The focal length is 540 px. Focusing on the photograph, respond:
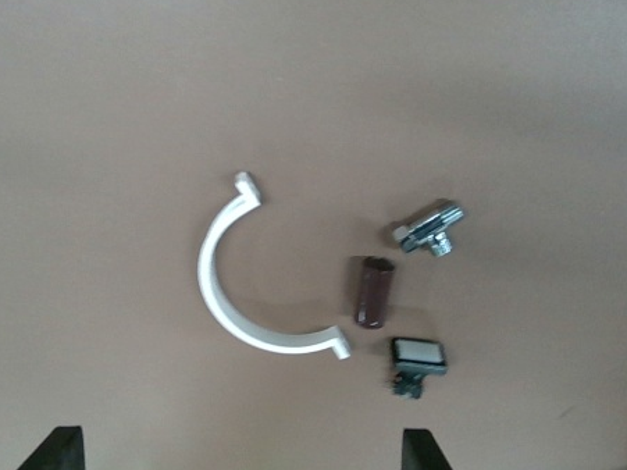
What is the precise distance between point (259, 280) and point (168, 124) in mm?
163

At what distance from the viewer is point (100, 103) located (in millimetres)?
446

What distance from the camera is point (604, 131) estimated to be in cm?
45.8

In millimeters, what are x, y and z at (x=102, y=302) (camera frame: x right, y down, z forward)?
(-209, 67, 517)

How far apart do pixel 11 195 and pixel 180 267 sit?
0.547 ft

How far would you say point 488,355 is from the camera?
21.23 inches

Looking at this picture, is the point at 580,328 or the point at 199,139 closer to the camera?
the point at 199,139

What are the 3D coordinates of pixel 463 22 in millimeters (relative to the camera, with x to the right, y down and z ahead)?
(114, -162, 426)

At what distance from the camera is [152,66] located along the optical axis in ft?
1.428

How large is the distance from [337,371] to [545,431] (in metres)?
0.233

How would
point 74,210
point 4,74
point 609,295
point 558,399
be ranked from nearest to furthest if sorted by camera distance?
point 4,74 < point 74,210 < point 609,295 < point 558,399

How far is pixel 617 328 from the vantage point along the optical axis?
52.8 centimetres

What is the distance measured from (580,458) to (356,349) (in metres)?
0.280

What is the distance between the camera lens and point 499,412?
565 mm

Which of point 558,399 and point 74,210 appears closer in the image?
point 74,210

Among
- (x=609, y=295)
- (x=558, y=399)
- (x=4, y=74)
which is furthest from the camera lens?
(x=558, y=399)

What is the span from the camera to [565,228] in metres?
0.489

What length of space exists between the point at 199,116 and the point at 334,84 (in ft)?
0.377

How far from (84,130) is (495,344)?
43.1 centimetres

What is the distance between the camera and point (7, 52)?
1.409 ft

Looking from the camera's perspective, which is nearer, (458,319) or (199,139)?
(199,139)

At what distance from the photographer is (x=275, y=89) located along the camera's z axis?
17.46 inches

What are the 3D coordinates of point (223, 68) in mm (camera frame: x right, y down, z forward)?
(-74, -134, 437)
